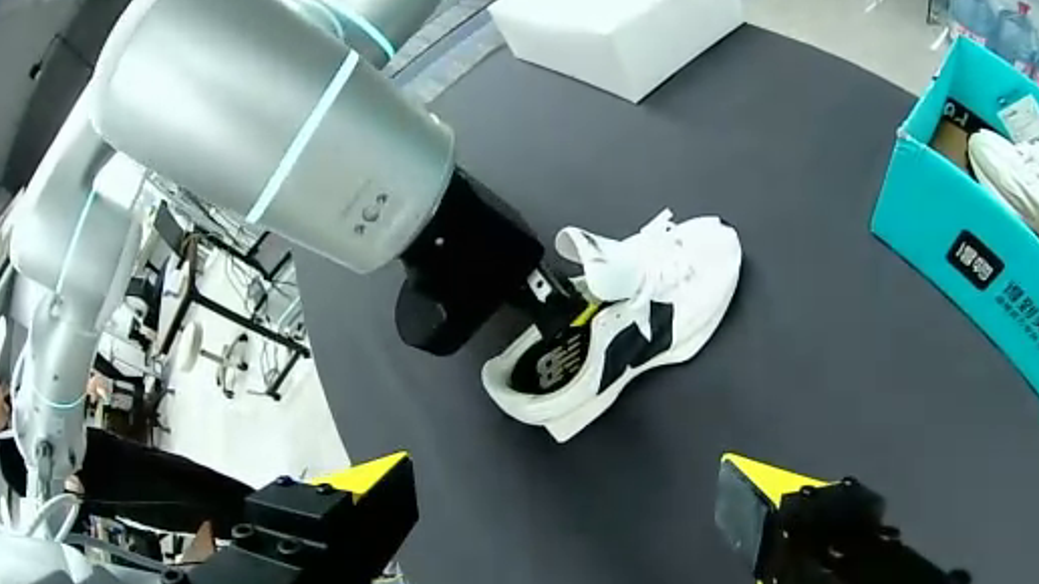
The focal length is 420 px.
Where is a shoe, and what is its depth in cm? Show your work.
Position in the image: (661, 284)
Edge pixels: (551, 434), (672, 220)
Size in pixels = sqrt((672 - 551)^2 + (434 - 220)^2) = 246 px
Actual size: about 24.1 cm
Depth = focal length * actual size / size in pixels = 420 * 24.1 / 246 = 41.1 cm
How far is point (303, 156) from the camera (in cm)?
13.9
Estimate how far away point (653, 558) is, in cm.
34.6
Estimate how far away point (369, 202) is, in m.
0.169
